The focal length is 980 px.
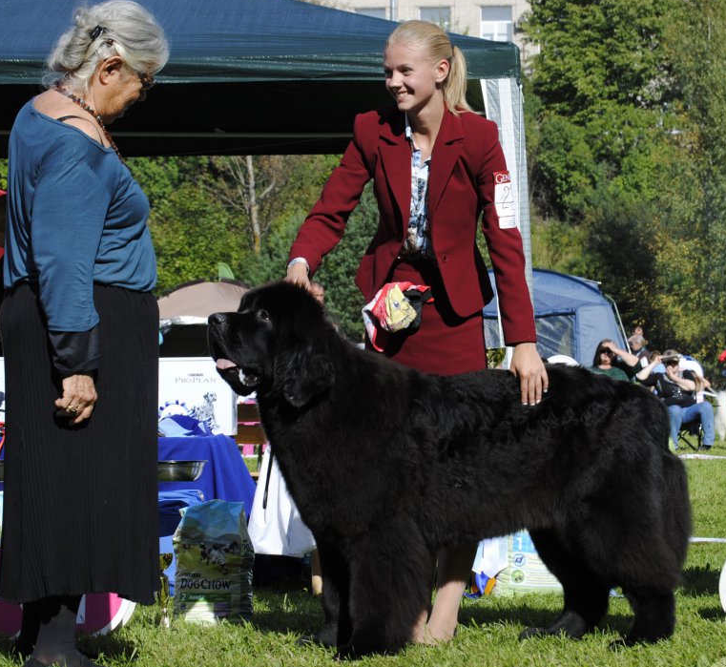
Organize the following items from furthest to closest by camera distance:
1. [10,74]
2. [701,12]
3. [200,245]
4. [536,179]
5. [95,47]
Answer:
[536,179] > [701,12] > [200,245] > [10,74] > [95,47]

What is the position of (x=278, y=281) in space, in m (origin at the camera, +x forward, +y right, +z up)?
(3.10, -0.27, 0.16)

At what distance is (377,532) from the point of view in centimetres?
300

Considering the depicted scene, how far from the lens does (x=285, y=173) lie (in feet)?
83.5

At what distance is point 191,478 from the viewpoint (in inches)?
144

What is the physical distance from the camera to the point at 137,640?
349 centimetres

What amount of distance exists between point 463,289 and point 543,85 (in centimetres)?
3756

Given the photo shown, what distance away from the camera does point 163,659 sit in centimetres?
318

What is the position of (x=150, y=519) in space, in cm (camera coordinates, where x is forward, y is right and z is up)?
(290, -63, -55)

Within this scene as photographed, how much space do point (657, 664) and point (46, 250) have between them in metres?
2.15

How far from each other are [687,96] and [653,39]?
601 inches

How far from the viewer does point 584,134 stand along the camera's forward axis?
37.2 metres

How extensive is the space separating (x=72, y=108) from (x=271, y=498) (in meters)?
2.50

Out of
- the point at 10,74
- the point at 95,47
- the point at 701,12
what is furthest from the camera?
the point at 701,12

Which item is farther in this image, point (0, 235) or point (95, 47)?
point (0, 235)

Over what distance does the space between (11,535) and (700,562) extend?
363 centimetres

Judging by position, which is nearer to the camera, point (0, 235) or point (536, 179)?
point (0, 235)

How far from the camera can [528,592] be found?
4.54 metres

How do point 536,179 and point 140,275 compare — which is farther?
point 536,179

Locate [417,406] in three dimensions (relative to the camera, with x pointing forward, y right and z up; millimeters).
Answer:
(3120, 173, -231)

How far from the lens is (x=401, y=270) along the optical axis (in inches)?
131

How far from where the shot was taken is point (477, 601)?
4.38 meters

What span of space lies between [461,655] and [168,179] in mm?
26107
